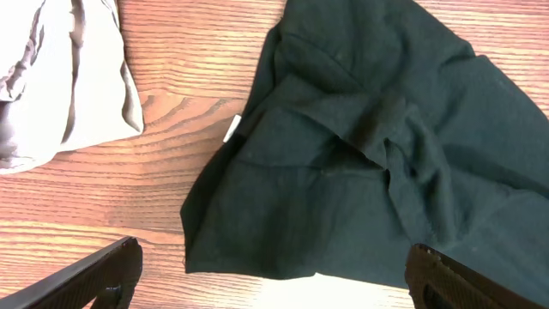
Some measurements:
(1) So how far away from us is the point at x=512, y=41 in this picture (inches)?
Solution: about 8.9 inches
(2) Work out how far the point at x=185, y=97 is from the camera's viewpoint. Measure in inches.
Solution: about 9.4 inches
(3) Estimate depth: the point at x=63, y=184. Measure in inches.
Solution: about 9.9 inches
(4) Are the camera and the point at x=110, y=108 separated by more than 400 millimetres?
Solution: no
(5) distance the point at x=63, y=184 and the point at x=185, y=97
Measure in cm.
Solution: about 14.0 centimetres
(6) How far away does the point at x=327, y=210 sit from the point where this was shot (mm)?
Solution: about 241 millimetres
